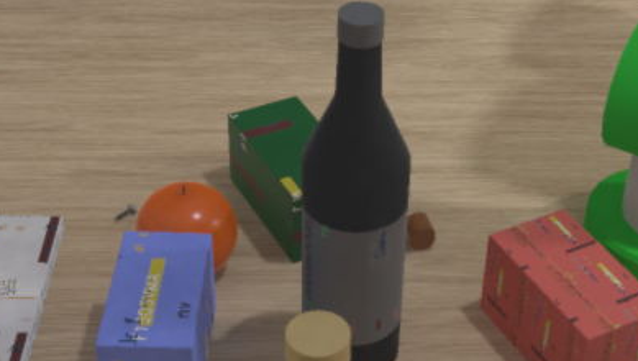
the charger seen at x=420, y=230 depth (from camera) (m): 1.069
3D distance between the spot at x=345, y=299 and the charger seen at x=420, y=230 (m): 0.176
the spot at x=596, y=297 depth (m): 0.926
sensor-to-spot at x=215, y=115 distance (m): 1.239
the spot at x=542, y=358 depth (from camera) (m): 0.960
